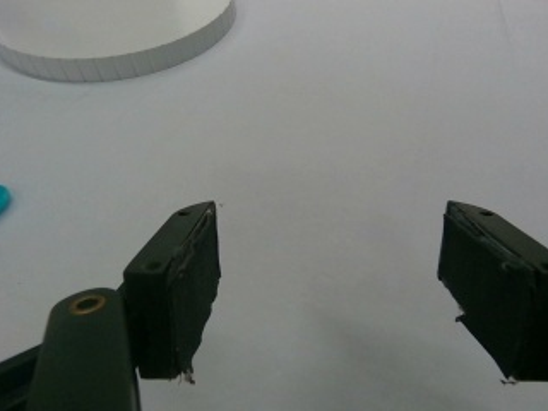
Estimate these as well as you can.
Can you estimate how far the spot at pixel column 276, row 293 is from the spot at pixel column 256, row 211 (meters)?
0.041
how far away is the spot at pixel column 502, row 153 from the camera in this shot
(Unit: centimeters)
18.9
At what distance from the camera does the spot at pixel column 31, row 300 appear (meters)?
0.149
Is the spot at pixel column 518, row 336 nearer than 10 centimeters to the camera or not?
Yes.
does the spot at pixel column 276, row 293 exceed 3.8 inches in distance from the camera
Yes.
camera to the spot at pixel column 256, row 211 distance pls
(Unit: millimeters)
171
